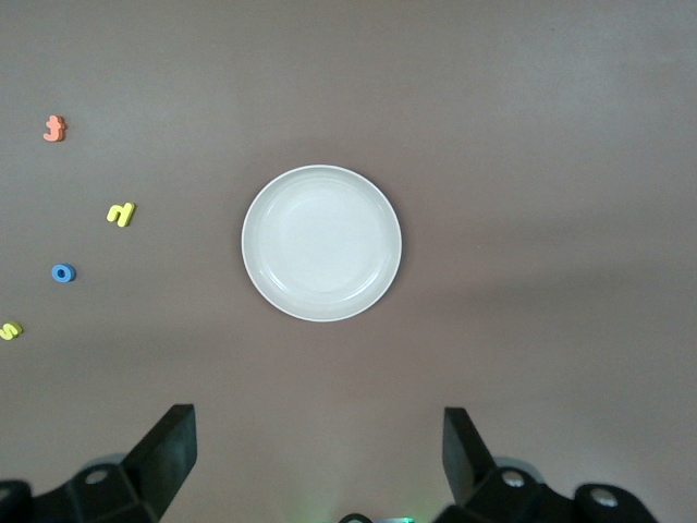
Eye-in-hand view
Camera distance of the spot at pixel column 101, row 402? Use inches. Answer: About 23.9 in.
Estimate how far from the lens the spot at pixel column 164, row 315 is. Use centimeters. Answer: About 57.2 cm.
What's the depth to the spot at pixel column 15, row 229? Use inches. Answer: About 21.4 in.
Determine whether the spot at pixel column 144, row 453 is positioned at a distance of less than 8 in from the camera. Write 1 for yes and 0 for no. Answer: 1
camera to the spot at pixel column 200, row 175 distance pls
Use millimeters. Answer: About 525 mm.
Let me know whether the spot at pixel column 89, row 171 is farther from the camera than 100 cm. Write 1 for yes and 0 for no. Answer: 0
